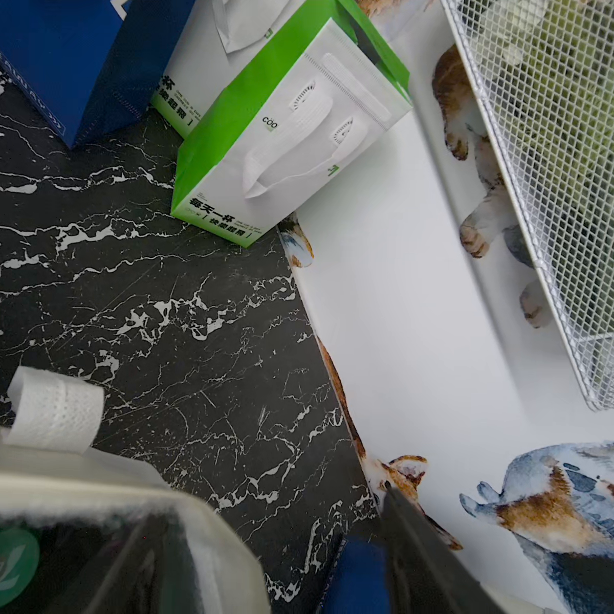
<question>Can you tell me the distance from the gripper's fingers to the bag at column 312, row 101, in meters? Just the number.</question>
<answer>0.29</answer>
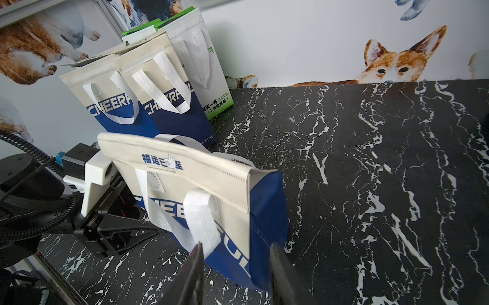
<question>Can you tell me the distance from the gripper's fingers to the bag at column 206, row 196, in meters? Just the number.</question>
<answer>0.05</answer>
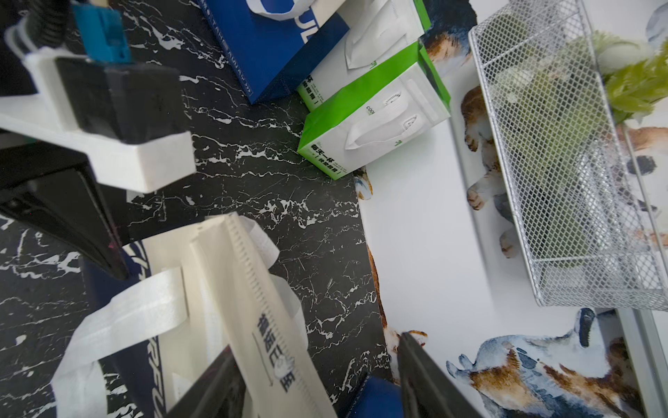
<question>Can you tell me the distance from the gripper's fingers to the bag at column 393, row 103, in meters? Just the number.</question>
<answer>0.34</answer>
